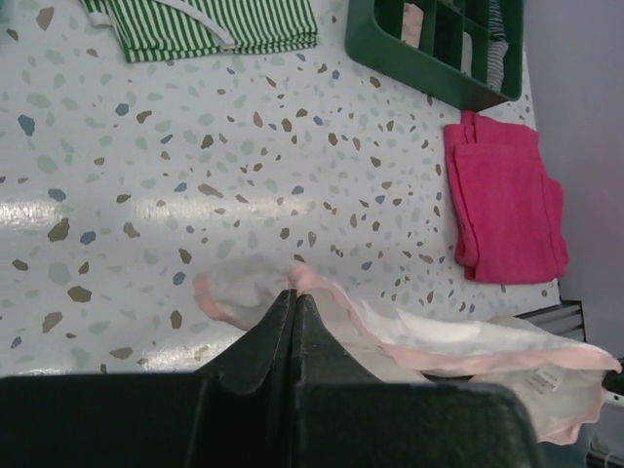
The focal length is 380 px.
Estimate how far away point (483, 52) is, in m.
0.627
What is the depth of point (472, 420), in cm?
3.1
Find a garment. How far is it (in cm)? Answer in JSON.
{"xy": [154, 29], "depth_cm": 43.0}
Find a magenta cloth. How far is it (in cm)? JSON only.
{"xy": [508, 200], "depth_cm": 67.2}
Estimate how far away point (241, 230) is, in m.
0.465
